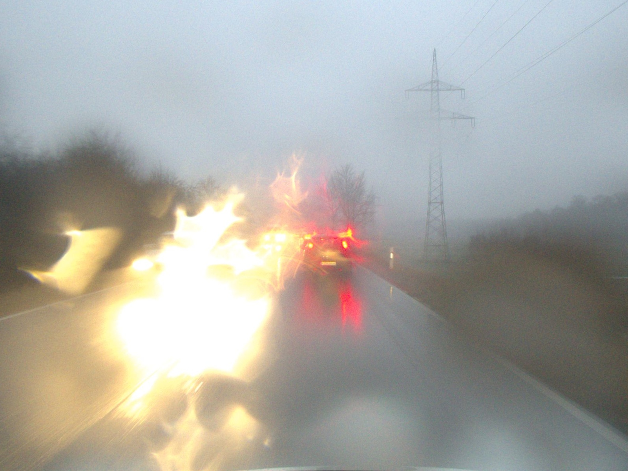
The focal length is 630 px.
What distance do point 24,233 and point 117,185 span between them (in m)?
11.0

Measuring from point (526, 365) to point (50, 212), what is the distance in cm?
2132

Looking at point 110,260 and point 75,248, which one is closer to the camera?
point 75,248

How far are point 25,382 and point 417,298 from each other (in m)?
9.69

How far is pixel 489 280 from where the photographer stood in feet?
67.2

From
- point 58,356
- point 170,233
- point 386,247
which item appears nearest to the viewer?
point 58,356

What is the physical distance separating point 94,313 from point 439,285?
345 inches

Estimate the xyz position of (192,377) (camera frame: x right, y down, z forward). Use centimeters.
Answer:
(-134, 149, 704)

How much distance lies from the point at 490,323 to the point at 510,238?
9961mm

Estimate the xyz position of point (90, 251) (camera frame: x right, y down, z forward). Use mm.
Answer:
(-9900, 658, 28482)

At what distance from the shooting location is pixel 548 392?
6.29 metres

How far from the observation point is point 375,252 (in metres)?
24.9

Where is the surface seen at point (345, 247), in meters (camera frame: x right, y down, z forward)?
(1.03, 0.36, 20.56)

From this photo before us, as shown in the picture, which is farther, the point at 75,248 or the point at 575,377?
the point at 75,248

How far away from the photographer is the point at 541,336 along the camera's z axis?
31.2ft

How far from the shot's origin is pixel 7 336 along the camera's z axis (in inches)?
373

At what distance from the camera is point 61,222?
88.3 feet

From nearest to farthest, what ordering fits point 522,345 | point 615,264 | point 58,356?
point 58,356
point 522,345
point 615,264

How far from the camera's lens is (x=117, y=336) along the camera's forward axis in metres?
9.31

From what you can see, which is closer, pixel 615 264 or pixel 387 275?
pixel 615 264

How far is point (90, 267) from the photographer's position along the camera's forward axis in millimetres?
28237

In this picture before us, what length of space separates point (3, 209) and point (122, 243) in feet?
50.9

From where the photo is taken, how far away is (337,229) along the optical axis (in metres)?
20.6
